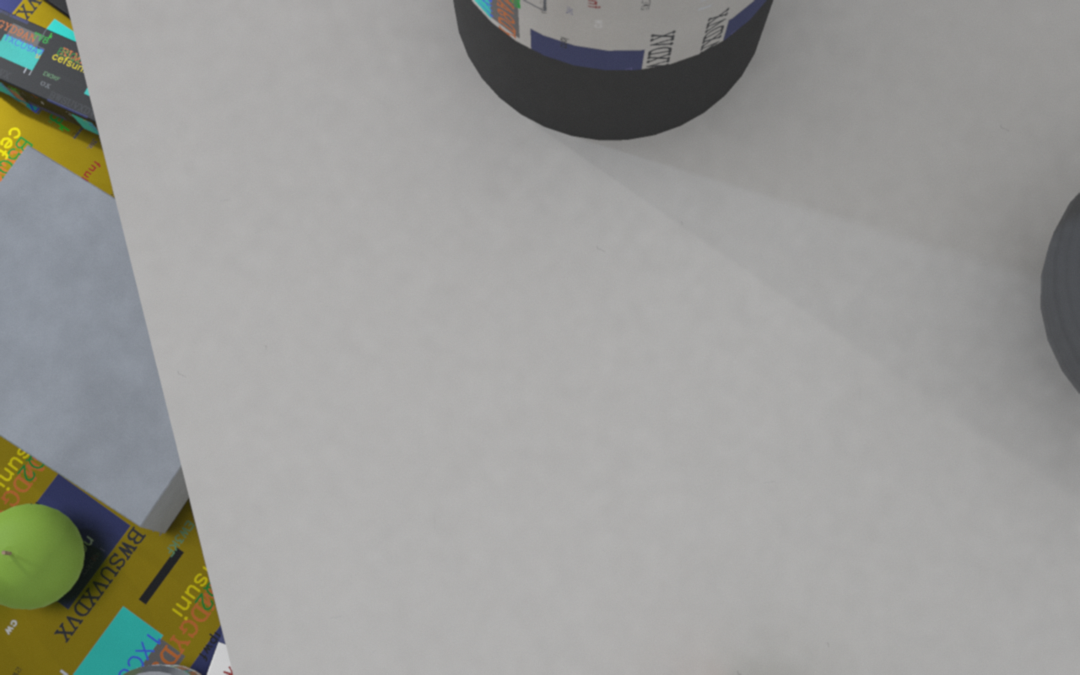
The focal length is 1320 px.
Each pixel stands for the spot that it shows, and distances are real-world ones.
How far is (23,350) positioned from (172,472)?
0.438 ft

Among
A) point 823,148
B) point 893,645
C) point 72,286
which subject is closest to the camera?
point 893,645

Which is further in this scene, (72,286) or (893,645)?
(72,286)

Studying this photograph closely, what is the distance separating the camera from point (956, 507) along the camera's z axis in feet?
0.96

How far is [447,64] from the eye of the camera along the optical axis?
1.039ft

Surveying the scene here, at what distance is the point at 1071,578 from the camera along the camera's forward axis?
0.947ft

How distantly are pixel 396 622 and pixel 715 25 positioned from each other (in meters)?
0.14

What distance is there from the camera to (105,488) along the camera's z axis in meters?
0.86

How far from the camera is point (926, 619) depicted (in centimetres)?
28.7

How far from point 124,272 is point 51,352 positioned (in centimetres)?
7.1

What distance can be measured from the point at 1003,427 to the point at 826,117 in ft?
0.27

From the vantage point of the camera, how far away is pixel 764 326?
302 mm

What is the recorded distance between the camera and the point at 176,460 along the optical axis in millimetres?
868

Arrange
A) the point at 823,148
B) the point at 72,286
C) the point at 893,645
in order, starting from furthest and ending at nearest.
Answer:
the point at 72,286 → the point at 823,148 → the point at 893,645

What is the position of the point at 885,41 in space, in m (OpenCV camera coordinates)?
(0.083, -0.071, 0.317)

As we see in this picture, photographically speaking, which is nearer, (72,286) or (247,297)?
(247,297)

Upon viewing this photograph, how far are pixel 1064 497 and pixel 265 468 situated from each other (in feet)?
0.58

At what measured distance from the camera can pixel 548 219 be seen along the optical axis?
0.31m

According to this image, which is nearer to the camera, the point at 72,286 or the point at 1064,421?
the point at 1064,421

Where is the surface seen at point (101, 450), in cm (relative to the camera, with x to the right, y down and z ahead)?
(-28.9, 7.5, 87.0)

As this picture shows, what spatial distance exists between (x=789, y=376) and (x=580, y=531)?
59mm

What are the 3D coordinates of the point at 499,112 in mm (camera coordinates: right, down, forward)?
(-10, -53, 314)

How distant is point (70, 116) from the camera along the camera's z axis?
0.96 m
